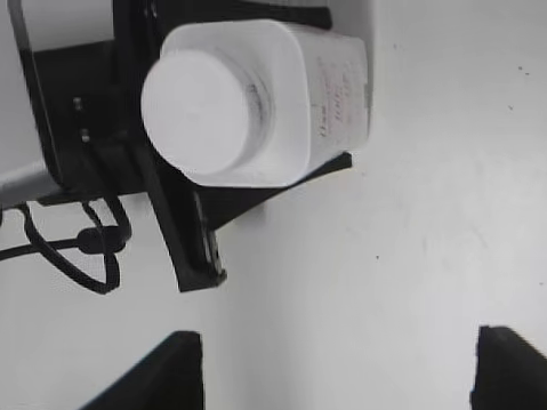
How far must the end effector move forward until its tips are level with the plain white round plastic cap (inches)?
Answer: Approx. 3.2 inches.
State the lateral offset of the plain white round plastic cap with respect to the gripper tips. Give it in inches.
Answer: Left 1.7 inches.
